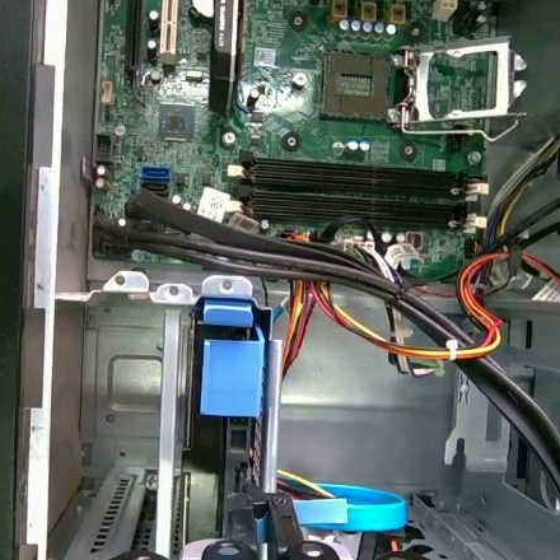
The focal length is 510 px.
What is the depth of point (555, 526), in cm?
24.6
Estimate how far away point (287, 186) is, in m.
0.309
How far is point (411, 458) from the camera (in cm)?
34.3
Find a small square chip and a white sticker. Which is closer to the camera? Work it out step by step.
Small square chip: pixel (176, 117), depth ≈ 30.8 cm
White sticker: pixel (213, 203), depth ≈ 24.2 cm
Compare the depths: 24.2 < 30.8
Closer to the camera: white sticker
